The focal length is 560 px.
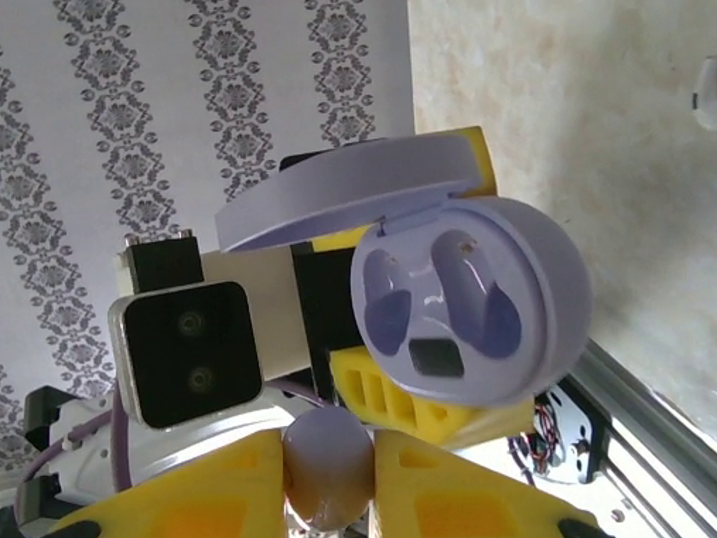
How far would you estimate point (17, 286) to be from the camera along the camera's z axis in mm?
674

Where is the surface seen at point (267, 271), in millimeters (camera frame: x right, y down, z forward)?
(-32, 1, 197)

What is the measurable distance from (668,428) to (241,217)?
1.135 feet

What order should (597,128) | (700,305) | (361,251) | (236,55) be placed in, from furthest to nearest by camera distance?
(236,55), (597,128), (700,305), (361,251)

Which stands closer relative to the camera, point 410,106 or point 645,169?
point 645,169

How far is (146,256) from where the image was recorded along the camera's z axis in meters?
0.177

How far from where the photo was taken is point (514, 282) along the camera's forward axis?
0.094 m

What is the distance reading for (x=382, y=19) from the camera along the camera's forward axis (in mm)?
655

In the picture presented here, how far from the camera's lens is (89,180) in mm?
643

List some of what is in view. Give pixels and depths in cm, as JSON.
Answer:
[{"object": "earbud", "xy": [325, 462], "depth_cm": 8.2}, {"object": "case", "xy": [471, 303], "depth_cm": 10.4}]

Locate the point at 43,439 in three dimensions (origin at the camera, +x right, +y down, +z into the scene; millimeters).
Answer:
(-220, 119, 375)

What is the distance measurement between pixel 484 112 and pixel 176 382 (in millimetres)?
397

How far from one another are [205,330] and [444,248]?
96 mm

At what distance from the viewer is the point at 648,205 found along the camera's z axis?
32.2 cm

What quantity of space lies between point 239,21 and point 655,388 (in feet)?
1.782

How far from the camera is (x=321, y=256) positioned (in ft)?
0.660

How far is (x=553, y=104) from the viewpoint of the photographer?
38.6 cm

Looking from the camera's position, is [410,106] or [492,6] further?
[410,106]
